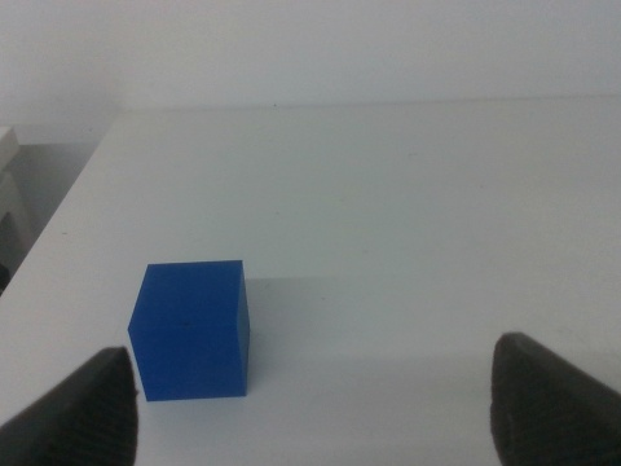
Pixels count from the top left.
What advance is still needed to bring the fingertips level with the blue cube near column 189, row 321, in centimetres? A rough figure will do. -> Approx. 14 centimetres
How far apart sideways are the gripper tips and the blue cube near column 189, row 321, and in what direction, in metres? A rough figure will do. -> 0.05 metres left
